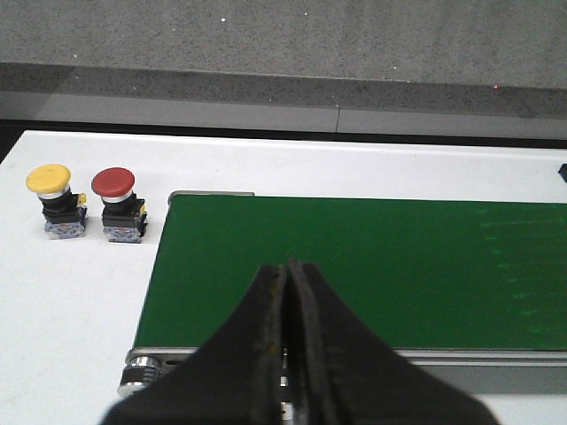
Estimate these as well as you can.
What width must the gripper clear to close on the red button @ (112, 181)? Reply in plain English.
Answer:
To grasp the red button @ (112, 181), the gripper must open about 1.5 inches.
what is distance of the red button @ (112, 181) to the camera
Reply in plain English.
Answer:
In camera coordinates, the red button @ (112, 181) has a depth of 16.0 inches.
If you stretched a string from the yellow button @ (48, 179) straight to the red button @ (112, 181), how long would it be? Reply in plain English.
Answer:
The red button @ (112, 181) lies at a distance from the yellow button @ (48, 179) of about 2.3 inches.
